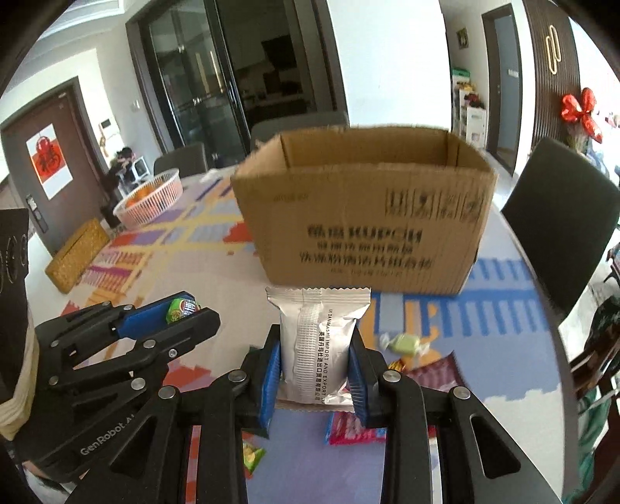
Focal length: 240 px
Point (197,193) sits 62.3 cm from the camera.
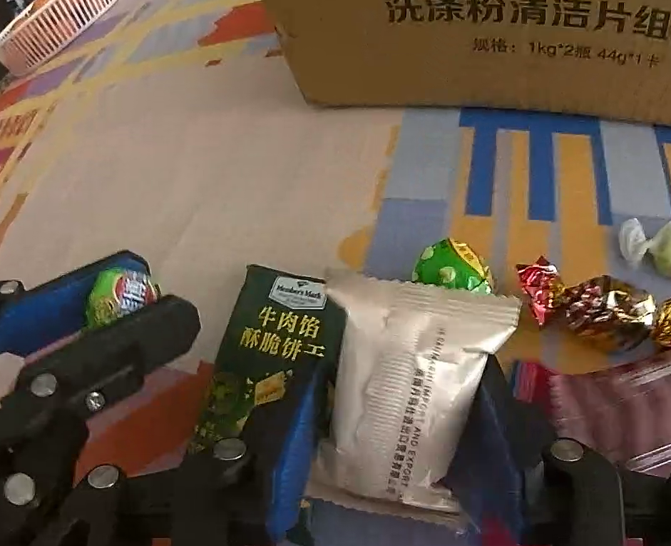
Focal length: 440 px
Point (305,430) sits 9.3 cm from the camera.
